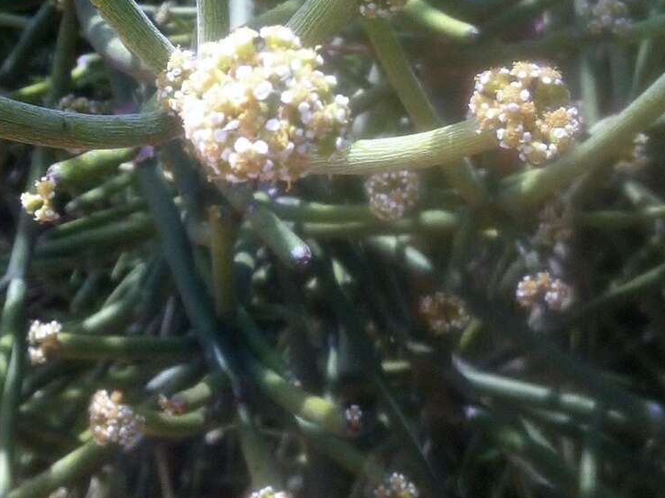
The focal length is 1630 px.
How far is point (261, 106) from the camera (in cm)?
26.1
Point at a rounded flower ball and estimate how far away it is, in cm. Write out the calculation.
Location: (261, 107)
Edges: (173, 96), (348, 118)
Apparent size = sqrt((348 - 173)**2 + (118 - 96)**2) = 176 px
True size ~ 2.9 cm
Distance = focal length * true size / apparent size = 1630 * 2.9 / 176 = 26.9 cm
